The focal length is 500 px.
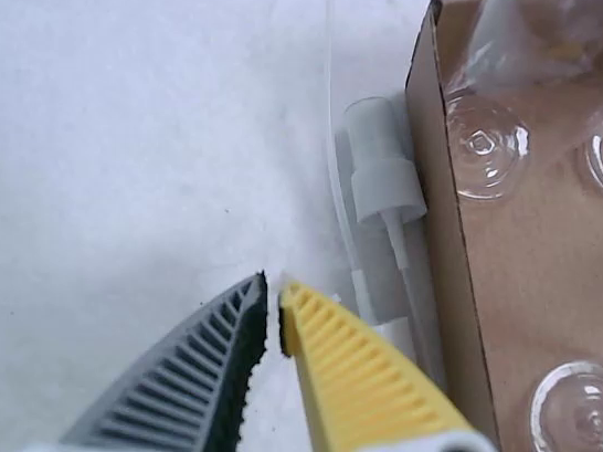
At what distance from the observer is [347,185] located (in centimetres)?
17.9

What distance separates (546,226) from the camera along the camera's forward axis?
17.2cm

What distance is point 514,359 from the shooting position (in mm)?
161

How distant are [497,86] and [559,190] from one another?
0.044 m

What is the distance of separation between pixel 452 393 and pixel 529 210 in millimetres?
69

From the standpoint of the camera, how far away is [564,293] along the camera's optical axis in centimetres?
16.6

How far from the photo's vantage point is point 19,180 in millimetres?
184

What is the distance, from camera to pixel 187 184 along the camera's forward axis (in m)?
0.182

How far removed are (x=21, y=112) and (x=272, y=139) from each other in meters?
0.097

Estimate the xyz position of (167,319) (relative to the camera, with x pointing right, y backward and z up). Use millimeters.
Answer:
(-45, -169, -31)

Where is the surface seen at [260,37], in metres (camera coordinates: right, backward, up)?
(-0.016, -0.197, 0.075)

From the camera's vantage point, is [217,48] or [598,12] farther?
[217,48]

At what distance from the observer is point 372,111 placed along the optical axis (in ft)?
0.564

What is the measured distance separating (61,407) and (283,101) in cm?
12.9

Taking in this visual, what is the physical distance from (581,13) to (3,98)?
0.676 feet

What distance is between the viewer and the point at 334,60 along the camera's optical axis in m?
0.193

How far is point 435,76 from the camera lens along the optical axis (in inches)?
5.52

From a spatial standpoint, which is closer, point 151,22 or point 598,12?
point 598,12

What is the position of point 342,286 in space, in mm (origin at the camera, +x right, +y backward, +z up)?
(14, -170, -21)

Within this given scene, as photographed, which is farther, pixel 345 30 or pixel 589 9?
pixel 345 30

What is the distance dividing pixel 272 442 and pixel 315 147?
0.101m
